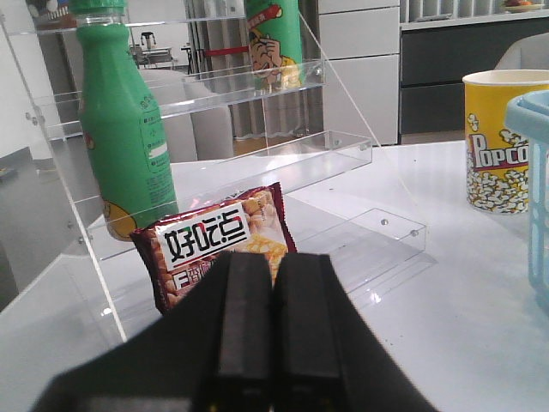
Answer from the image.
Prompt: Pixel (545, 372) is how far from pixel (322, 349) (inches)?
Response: 13.1 in

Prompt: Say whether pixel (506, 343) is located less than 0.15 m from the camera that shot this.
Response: No

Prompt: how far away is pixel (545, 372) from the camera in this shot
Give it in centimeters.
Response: 32.1 cm

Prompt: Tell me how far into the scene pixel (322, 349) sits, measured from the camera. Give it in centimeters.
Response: 7.7 cm

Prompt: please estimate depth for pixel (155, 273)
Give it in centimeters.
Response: 33.6 cm

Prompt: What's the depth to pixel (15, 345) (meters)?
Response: 0.410 m

